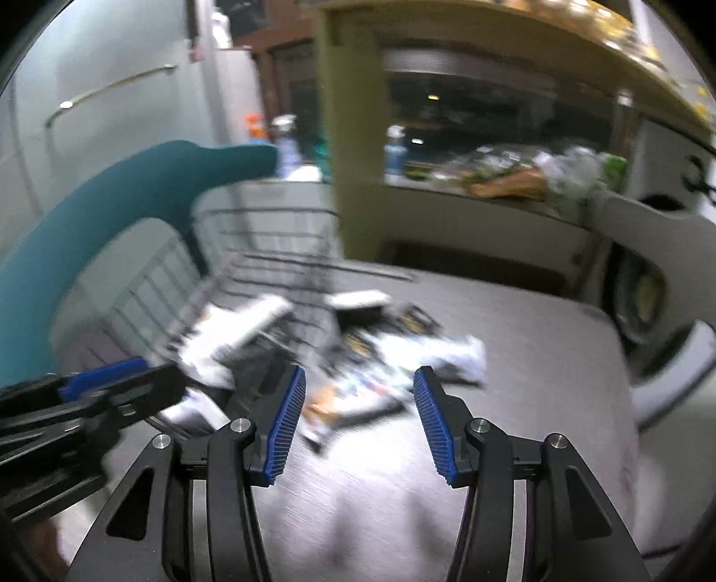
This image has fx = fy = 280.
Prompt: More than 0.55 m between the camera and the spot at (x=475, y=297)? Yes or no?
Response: No.

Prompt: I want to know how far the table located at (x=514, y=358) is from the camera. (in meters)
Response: Approximately 0.281 m.

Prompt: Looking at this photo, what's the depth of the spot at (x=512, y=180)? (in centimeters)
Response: Approximately 73.5 cm.

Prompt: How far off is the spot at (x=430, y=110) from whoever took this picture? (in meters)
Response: Approximately 0.758 m.

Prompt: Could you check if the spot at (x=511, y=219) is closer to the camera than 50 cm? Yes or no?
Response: No.

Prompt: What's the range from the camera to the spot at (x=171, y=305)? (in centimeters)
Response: Approximately 79.9 cm.

